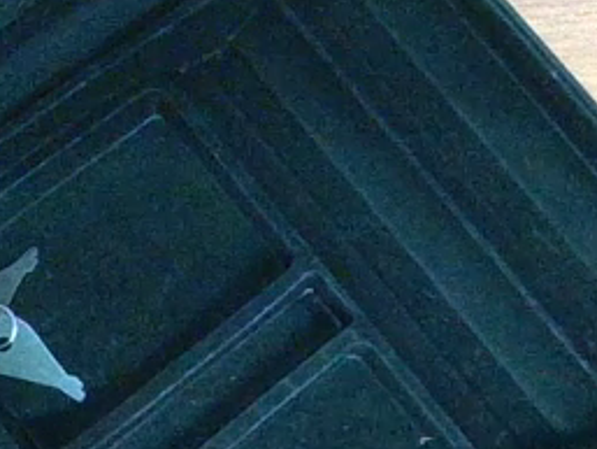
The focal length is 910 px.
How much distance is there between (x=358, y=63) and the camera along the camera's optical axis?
0.295 meters

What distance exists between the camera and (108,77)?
26.4cm

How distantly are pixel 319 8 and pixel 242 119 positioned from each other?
0.147 ft

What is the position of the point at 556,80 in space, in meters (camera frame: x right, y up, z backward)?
(0.079, 0.044, -0.279)

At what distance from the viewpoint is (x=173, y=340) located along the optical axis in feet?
0.900

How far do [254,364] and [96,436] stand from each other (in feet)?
0.166

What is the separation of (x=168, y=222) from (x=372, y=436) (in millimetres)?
90

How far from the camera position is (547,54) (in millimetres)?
279

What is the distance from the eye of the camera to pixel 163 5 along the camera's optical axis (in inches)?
10.68

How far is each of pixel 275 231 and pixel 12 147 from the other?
78 mm

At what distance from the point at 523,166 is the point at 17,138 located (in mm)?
152

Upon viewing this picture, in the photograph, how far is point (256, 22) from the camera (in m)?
0.295

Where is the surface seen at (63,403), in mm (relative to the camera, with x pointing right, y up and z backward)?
(-69, -53, -267)

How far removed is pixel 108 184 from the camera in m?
0.284

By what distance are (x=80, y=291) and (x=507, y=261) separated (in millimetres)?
130

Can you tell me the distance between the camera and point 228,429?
0.259 meters

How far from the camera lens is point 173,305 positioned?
0.277 meters

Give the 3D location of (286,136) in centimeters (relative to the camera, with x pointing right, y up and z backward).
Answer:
(-0.3, 2.8, -29.0)

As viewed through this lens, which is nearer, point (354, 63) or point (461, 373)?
point (461, 373)
